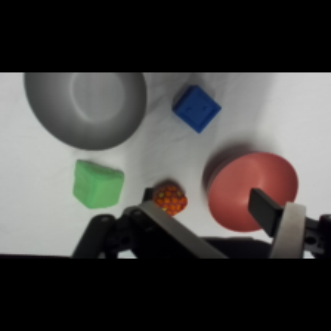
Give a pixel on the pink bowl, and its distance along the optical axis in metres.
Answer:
(232, 188), 0.404 metres

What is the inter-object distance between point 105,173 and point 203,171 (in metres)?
0.20

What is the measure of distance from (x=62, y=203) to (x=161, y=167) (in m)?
0.23

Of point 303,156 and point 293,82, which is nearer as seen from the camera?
point 293,82

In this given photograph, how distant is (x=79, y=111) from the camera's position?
32.8 centimetres

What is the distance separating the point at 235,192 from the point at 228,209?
4.1cm

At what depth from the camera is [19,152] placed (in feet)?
1.15

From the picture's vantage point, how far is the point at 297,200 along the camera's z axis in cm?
43.1

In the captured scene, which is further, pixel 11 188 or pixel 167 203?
pixel 11 188

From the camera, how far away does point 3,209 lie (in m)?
0.39

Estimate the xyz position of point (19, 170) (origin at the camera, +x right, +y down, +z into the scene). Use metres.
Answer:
(-0.298, 0.006, 0.364)

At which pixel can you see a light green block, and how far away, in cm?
[98, 184], 33.6 cm

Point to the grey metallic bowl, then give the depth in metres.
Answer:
(84, 107), 0.327 metres

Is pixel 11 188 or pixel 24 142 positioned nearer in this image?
pixel 24 142

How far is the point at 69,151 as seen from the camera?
1.169 ft

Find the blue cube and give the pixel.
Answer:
[197, 108]

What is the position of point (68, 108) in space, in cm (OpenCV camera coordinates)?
(-17.4, -10.6, 31.9)

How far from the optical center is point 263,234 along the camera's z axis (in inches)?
18.14

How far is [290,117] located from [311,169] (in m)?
0.14

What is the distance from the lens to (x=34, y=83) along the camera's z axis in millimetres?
266

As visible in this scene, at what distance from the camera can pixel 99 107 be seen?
32.9 cm
